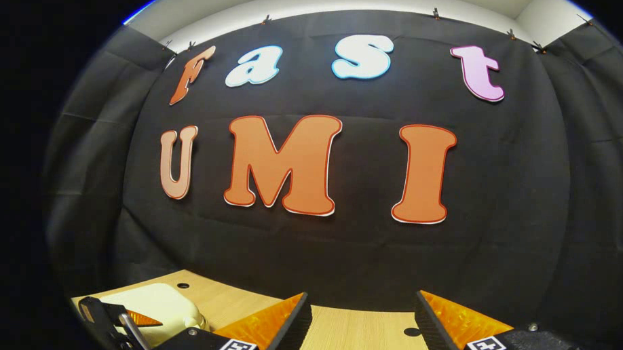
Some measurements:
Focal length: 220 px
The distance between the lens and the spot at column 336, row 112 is 56.4 centimeters.
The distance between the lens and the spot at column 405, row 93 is 52.6 centimeters.
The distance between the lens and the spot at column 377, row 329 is 48.9 centimeters.
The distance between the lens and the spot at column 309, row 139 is 57.2 centimeters.
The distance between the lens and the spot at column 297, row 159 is 57.8 centimeters.
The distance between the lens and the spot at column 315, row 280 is 57.6 centimeters.
